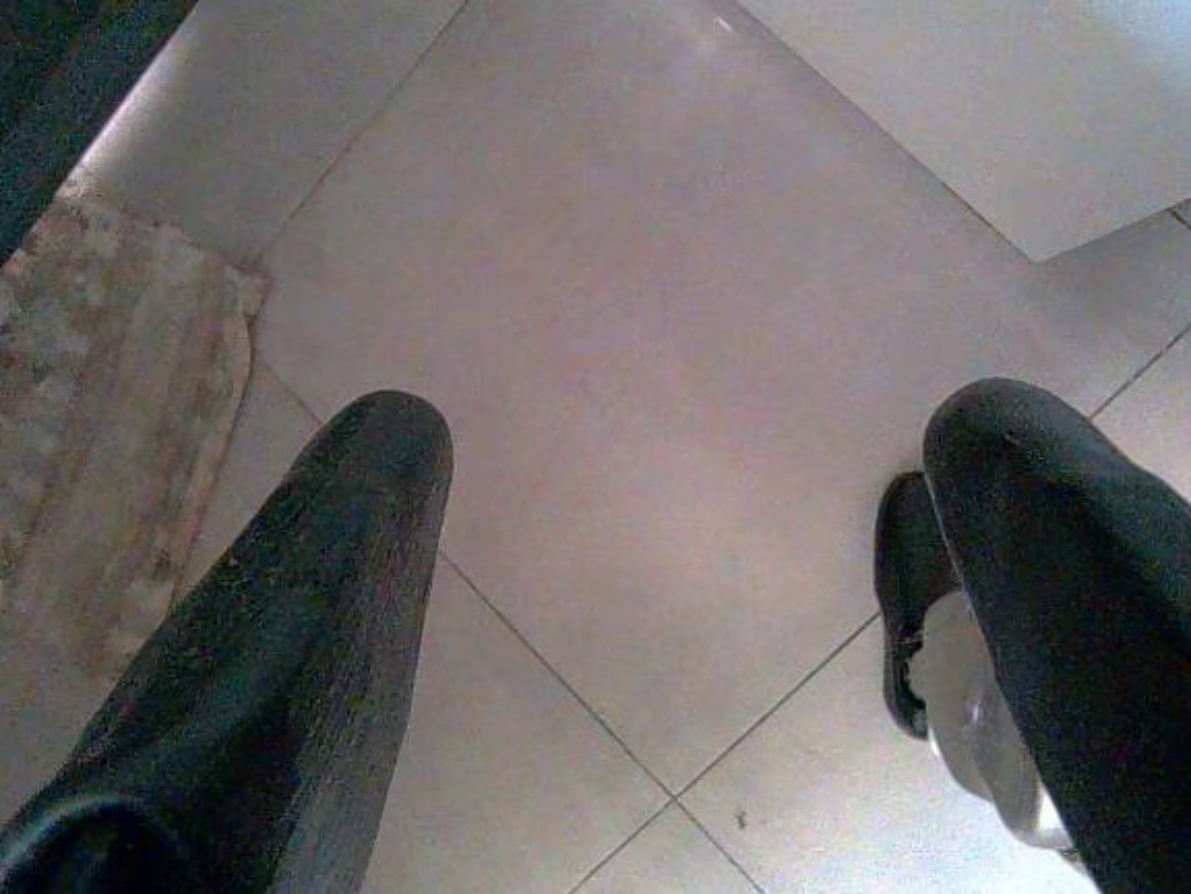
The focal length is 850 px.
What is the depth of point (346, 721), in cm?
6.7
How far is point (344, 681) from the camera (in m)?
0.066
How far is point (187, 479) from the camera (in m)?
0.716
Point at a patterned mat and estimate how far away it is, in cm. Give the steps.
Pixel: (94, 419)
Edges: (18, 626), (148, 222)
Size in the image = sqrt((148 - 18)**2 + (626 - 222)**2) = 424 px
Real size ~ 35.7 cm
Distance = focal length * real size / size in the image = 850 * 35.7 / 424 = 71.6 cm
